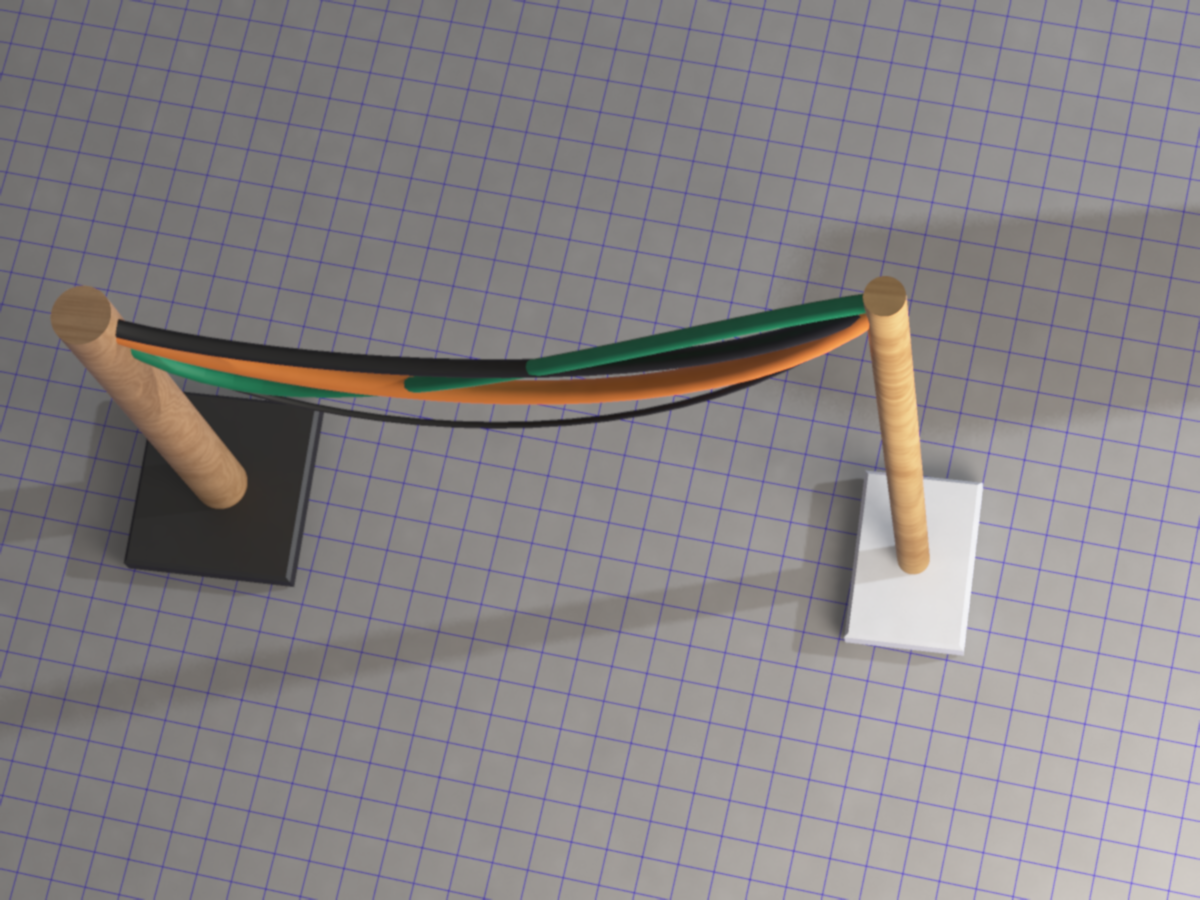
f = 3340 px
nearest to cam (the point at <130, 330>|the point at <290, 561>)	the point at <130, 330>
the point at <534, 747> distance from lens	5.5 ft
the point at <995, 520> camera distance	5.6 ft
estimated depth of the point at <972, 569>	5.5 ft
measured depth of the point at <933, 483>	5.5 ft
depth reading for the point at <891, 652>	5.5 ft
